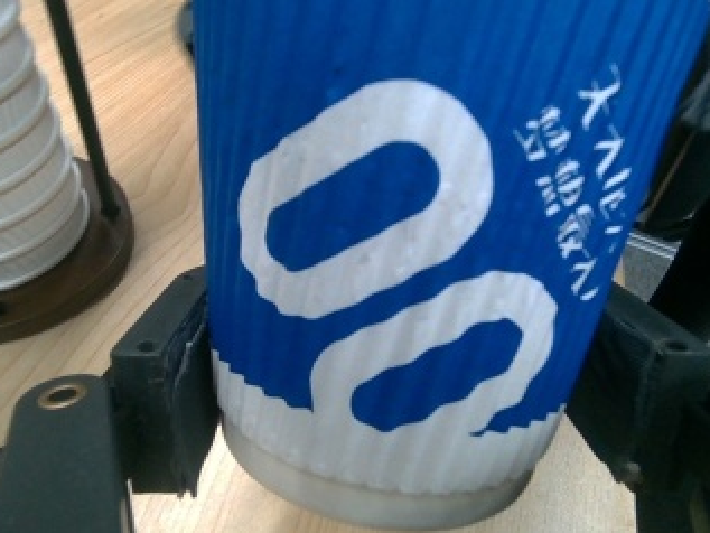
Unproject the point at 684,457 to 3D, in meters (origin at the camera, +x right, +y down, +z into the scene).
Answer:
(0.046, 0.027, 0.069)

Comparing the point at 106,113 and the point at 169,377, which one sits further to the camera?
the point at 106,113

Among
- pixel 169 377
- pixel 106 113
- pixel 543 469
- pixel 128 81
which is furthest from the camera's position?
pixel 128 81

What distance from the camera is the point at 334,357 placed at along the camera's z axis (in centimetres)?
6.0

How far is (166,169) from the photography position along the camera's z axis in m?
0.26

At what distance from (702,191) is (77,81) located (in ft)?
0.61

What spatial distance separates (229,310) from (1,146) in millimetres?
136

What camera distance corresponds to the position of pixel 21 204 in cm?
16.8

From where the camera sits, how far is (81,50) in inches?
12.54

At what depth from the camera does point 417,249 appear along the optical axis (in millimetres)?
53

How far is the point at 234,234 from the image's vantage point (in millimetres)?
60

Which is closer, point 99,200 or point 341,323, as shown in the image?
point 341,323

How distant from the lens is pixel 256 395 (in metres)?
0.07

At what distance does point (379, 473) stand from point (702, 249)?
0.44m

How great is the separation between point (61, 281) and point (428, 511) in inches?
7.15

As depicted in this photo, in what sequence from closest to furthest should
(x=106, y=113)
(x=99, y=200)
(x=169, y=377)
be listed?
(x=169, y=377), (x=99, y=200), (x=106, y=113)

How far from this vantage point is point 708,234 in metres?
0.40

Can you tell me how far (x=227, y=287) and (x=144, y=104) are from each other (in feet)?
0.91

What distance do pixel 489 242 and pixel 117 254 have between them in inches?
7.64

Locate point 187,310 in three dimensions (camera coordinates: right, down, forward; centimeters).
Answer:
(-2.7, 0.7, 7.7)

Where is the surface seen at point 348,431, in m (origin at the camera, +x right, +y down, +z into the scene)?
(-0.001, 0.022, 0.064)

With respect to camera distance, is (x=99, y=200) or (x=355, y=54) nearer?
(x=355, y=54)

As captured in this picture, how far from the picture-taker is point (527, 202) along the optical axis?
0.05 meters
